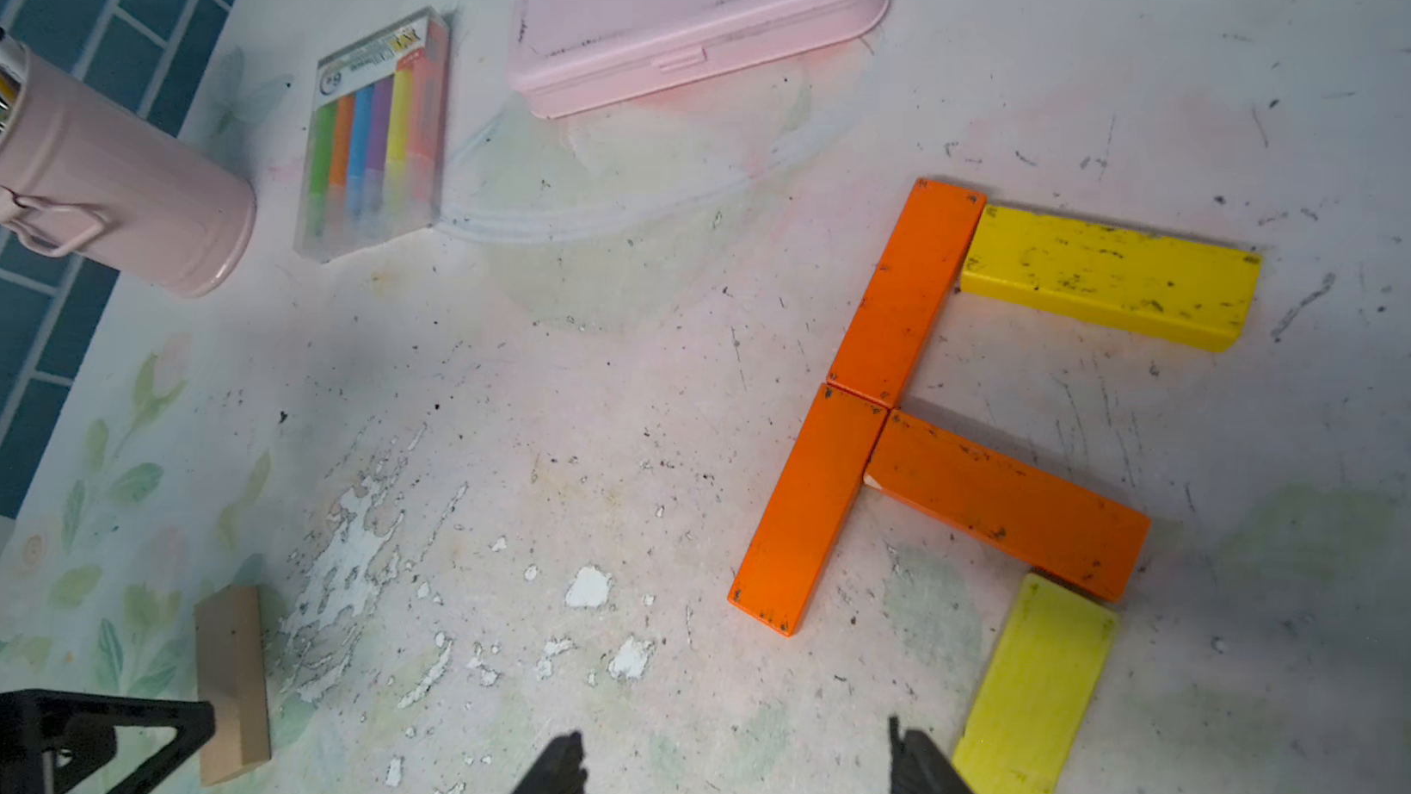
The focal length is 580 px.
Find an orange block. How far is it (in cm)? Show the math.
Location: (1007, 503)
Edges: (986, 544), (1024, 464)
Apparent size = √((1024 - 986)² + (544 - 464)²) = 89 px
Physical size ≈ 3.0 cm
Distance from the camera = focal length · physical size / apparent size = 580 · 3.0 / 89 = 19.6 cm
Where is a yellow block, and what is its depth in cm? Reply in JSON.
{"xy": [1114, 275], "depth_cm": 20.8}
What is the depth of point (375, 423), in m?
0.334
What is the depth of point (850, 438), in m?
0.227
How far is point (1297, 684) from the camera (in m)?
0.178
